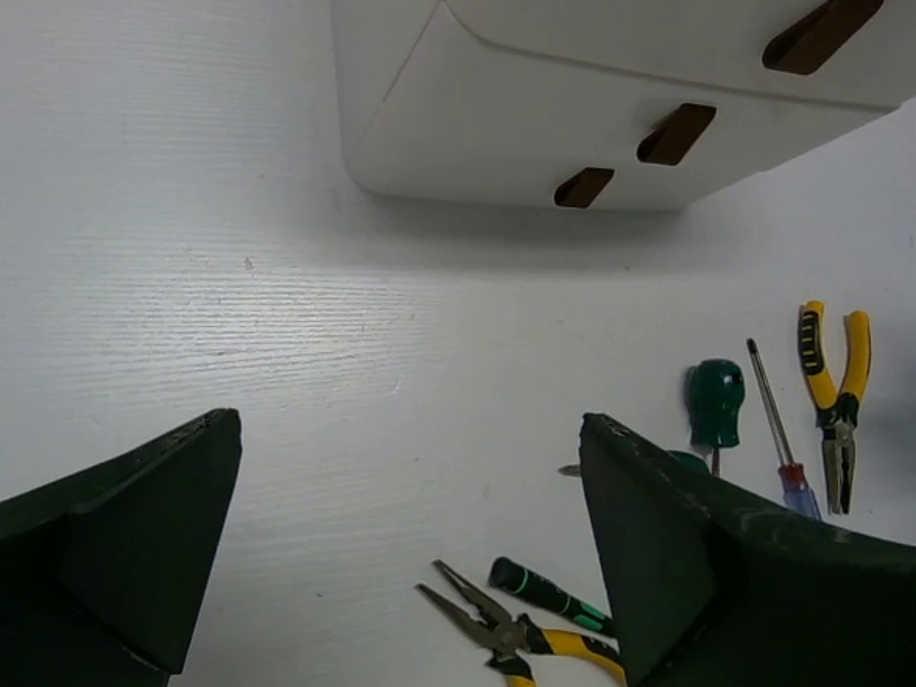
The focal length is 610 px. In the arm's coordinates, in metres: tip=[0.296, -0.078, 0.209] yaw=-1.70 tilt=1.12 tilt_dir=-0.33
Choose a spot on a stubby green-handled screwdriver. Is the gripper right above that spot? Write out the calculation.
Stubby green-handled screwdriver: pixel (715, 385)
Spot straight below the gripper: (279, 453)
Gap right in the picture ≈ 0.283 m
Gap up in the picture ≈ 0.050 m
Picture right, in the arm's axes = (cos(yaw), sin(yaw)) = (cos(-1.70), sin(-1.70)) = (-0.129, -0.992)
Picture up, in the arm's axes = (-sin(yaw), cos(yaw)) = (0.992, -0.129)
Move = gap right × picture right + gap up × picture up = 0.283 × (-0.129, -0.992) + 0.050 × (0.992, -0.129) = (0.013, -0.287) m
New position = tip + move = (0.296, -0.078) + (0.013, -0.287) = (0.309, -0.365) m
Length of the move = √(0.013² + (-0.287)²) = 0.287 m
Lined up (within 0.02 m)? 0.287 ≥ 0.02, so no
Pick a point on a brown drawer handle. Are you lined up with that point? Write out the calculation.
Brown drawer handle: pixel (820, 35)
Spot straight below the gripper: (279, 453)
Gap right in the picture ≈ 0.159 m
Gap up in the picture ≈ 0.151 m
Picture right, in the arm's axes = (cos(yaw), sin(yaw)) = (cos(-1.70), sin(-1.70)) = (-0.129, -0.992)
Picture up, in the arm's axes = (-sin(yaw), cos(yaw)) = (0.992, -0.129)
Move = gap right × picture right + gap up × picture up = 0.159 × (-0.129, -0.992) + 0.151 × (0.992, -0.129) = (0.129, -0.177) m
New position = tip + move = (0.296, -0.078) + (0.129, -0.177) = (0.425, -0.255) m
Length of the move = √(0.129² + (-0.177)²) = 0.219 m
Lined up (within 0.02 m)? 0.219 ≥ 0.02, so no
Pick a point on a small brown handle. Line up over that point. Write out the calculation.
Small brown handle: pixel (577, 193)
Spot straight below the gripper: (279, 453)
Gap right in the picture ≈ 0.160 m
Gap up in the picture ≈ 0.156 m
Picture right, in the arm's axes = (cos(yaw), sin(yaw)) = (cos(-1.70), sin(-1.70)) = (-0.129, -0.992)
Picture up, in the arm's axes = (-sin(yaw), cos(yaw)) = (0.992, -0.129)
Move = gap right × picture right + gap up × picture up = 0.160 × (-0.129, -0.992) + 0.156 × (0.992, -0.129) = (0.134, -0.179) m
New position = tip + move = (0.296, -0.078) + (0.134, -0.179) = (0.430, -0.257) m
Length of the move = √(0.134² + (-0.179)²) = 0.224 m
Already lined up (within 0.02 m)? 0.224 ≥ 0.02, so no
